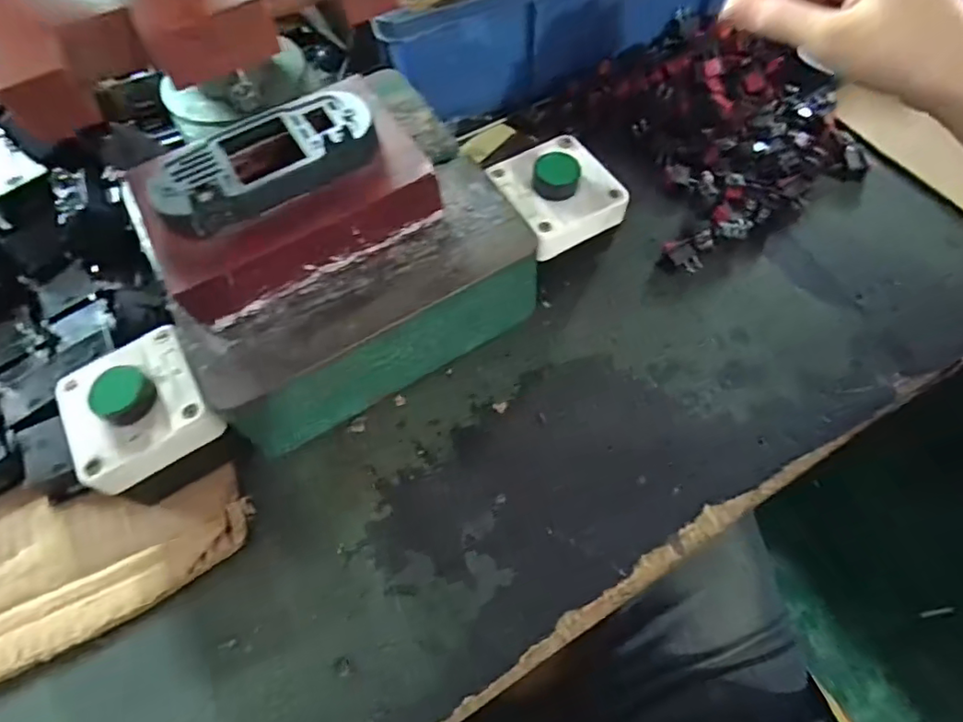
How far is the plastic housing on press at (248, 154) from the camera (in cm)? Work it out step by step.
Edges: (151, 207), (372, 112)
Physical span ≈ 12.0 cm
Apparent span = √((372 − 151)² + (207 − 112)²) = 241 px
Focal length ≈ 570 px
Depth = focal length × physical span / apparent span = 570 × 12.0 / 241 = 28.4 cm
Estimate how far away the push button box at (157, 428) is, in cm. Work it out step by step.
Edges: (68, 447), (194, 377)
Physical span ≈ 7.8 cm
Apparent span = √((194 − 68)² + (447 − 377)²) = 144 px
Depth = focal length × physical span / apparent span = 570 × 7.8 / 144 = 30.9 cm
